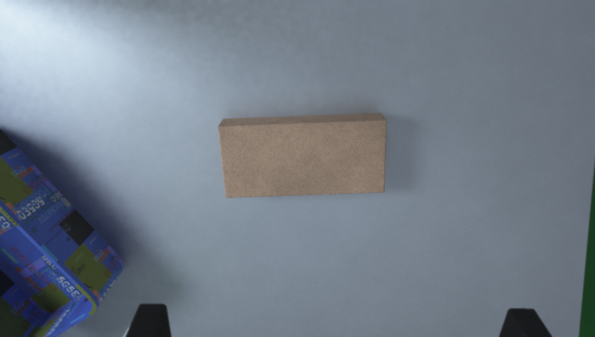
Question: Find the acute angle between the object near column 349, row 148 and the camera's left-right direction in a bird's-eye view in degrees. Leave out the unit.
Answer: 2

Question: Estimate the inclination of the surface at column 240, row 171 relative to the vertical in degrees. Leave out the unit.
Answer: 90

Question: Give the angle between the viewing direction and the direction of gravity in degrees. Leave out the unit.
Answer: 20

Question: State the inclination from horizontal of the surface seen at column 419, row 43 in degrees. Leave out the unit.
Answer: 0

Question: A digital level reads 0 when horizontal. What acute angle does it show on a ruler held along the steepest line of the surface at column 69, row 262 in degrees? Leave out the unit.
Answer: 90

